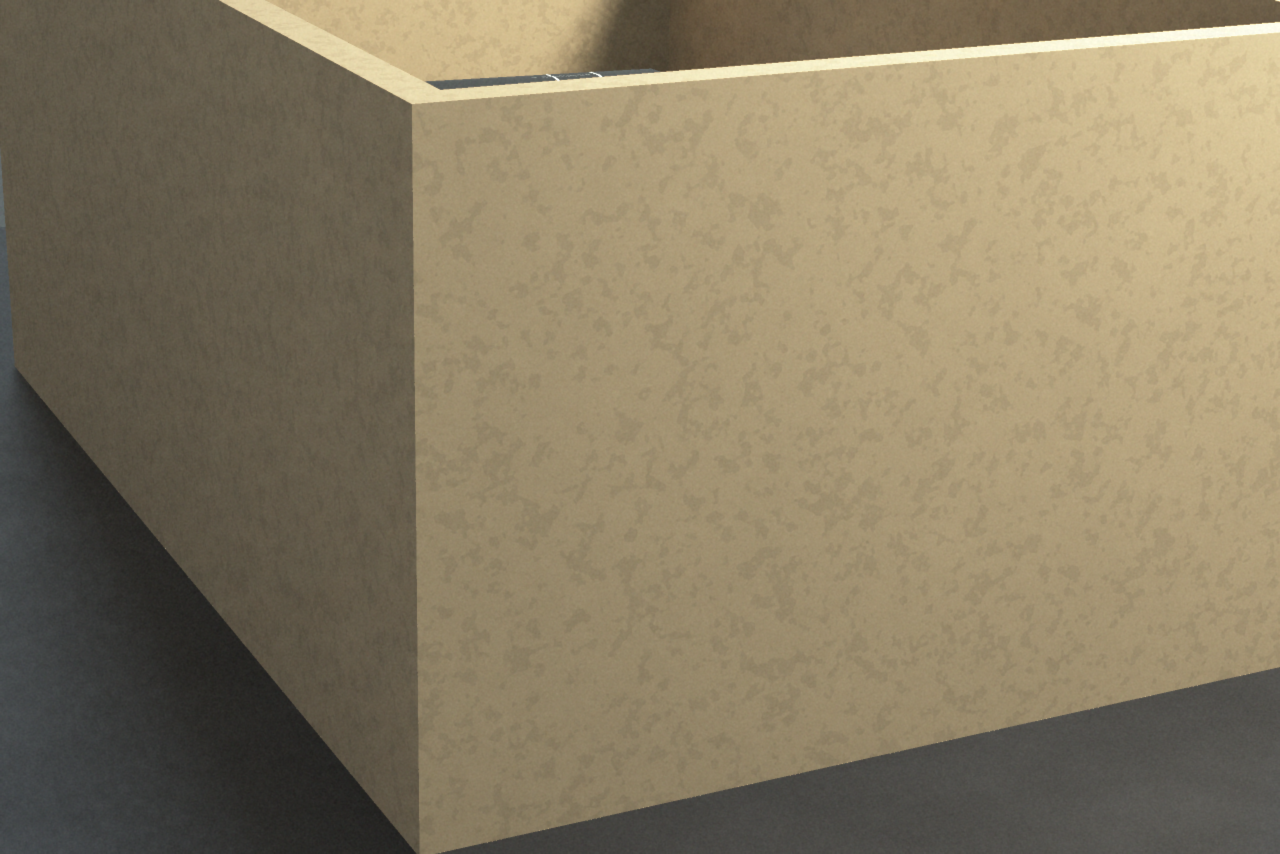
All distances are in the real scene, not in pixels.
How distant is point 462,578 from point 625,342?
0.062 metres

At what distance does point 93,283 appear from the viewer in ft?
2.480

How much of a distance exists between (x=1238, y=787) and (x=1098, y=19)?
228 millimetres

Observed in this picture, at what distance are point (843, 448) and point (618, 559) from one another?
6.0 centimetres

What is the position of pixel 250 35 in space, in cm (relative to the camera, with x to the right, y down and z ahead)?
(-9.1, -9.2, 58.6)

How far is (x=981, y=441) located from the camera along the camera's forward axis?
0.591 metres

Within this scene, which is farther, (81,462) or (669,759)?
(81,462)

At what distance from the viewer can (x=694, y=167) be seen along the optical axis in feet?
1.748

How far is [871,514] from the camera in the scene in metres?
0.583

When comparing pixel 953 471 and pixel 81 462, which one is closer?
pixel 953 471

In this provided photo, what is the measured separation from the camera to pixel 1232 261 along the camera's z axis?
60.9cm

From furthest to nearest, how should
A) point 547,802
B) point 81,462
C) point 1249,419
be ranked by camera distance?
point 81,462 → point 1249,419 → point 547,802

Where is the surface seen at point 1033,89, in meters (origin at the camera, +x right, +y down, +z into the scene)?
(0.089, -0.076, 0.566)

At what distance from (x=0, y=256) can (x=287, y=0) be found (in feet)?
0.686

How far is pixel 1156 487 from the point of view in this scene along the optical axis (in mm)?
621

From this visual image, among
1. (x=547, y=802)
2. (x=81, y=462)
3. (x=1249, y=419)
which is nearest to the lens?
(x=547, y=802)

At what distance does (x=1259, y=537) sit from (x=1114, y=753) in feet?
0.243

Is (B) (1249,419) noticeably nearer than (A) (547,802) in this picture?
No

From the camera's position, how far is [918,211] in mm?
562

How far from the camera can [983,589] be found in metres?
0.606

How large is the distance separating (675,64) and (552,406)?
42.4cm

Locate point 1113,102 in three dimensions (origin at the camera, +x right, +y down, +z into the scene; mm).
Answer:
(109, -75, 578)

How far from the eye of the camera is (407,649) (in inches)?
21.44
